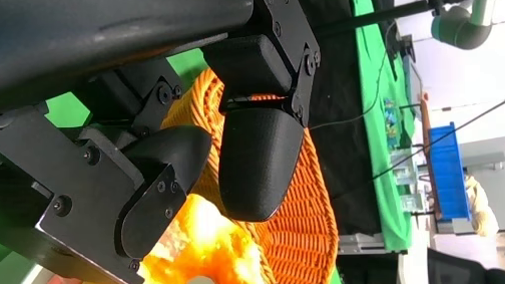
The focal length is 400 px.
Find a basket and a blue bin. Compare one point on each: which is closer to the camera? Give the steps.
Basket: at (297, 240), depth: about 51.2 cm
Blue bin: at (446, 150), depth: about 107.0 cm
Comparison: 51.2 < 107.0
Answer: basket
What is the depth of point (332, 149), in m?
1.02
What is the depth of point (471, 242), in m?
3.87
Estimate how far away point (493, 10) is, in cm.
131.9
